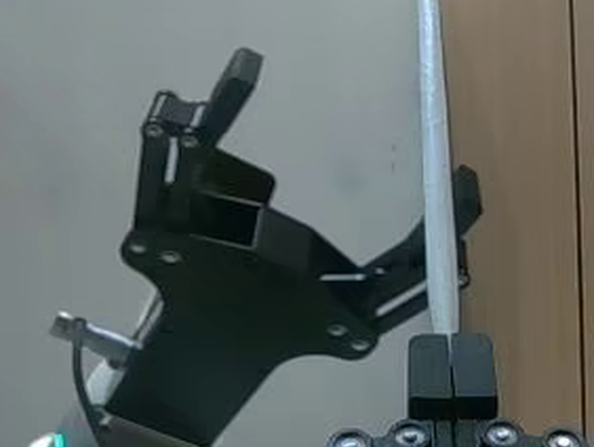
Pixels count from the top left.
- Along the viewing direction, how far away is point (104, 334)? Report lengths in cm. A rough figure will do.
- 30 centimetres
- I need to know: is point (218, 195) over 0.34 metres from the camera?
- Nope
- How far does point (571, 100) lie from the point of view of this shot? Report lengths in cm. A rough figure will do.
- 62 centimetres
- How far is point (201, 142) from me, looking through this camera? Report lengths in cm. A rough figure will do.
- 24 centimetres
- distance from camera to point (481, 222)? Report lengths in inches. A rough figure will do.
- 33 inches
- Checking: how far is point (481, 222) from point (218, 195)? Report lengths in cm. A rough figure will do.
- 61 centimetres
